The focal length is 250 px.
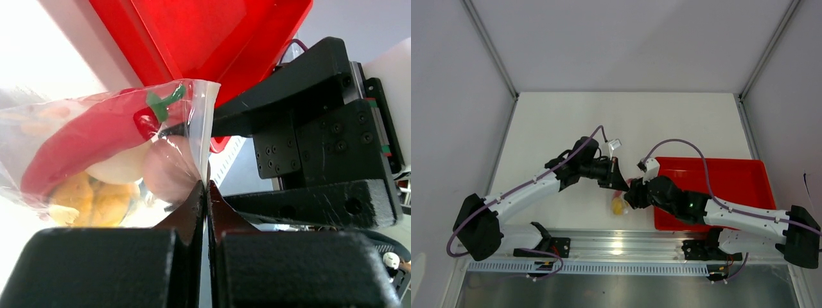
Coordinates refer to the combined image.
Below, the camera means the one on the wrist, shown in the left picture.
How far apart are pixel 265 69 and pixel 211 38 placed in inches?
3.85

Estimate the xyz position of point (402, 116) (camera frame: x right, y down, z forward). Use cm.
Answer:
(9.5, -1.8, 11.9)

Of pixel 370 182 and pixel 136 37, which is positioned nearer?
pixel 370 182

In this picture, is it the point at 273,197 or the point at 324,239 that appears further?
the point at 273,197

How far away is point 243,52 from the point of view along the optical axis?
0.447m

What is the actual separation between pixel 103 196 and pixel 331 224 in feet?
0.470

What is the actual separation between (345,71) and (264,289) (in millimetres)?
128

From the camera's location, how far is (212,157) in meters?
0.437

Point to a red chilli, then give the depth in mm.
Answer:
[84, 138], 149 mm

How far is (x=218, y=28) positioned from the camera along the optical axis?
0.401m

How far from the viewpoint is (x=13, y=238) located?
0.714 feet

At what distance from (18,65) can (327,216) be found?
0.831 ft

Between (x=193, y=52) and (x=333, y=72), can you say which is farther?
(x=193, y=52)

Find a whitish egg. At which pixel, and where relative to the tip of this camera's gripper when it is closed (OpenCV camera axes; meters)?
(122, 170), offset (-0.050, -0.007, 0.006)

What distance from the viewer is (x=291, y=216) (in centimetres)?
13.9

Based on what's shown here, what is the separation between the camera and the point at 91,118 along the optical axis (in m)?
0.146

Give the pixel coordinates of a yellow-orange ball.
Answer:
(76, 200)

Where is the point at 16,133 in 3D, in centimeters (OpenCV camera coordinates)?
(-15.8, -1.7, 20.7)

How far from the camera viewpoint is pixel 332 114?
13.6 cm

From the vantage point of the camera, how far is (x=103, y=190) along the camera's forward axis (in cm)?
17.1

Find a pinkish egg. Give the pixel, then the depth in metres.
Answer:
(168, 170), 0.144 metres
